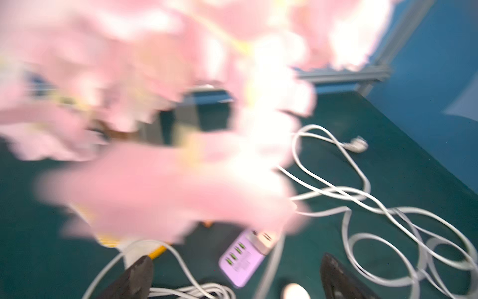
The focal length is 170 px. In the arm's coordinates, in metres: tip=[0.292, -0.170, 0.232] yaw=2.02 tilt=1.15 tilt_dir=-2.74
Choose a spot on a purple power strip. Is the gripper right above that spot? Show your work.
Purple power strip: at (239, 262)
Going straight down, the gripper lands at: (222, 287)
Error right in the image ~ 0.025 m
Error up in the image ~ 0.032 m
Image right, in the arm's axes = (cos(yaw), sin(yaw)) = (cos(2.02), sin(2.02)) = (-0.434, 0.901)
Image up, in the arm's axes = (-sin(yaw), cos(yaw)) = (-0.901, -0.434)
Move = error right * image right + error up * image up = 0.025 * (-0.434, 0.901) + 0.032 * (-0.901, -0.434) = (-0.040, 0.009) m
Target = tip + move = (0.292, -0.170) + (-0.040, 0.009) = (0.252, -0.161) m
Distance to move = sqrt((-0.040)**2 + 0.009**2) = 0.041 m
Lined up (within 0.02 m)? 0.041 >= 0.02, so no
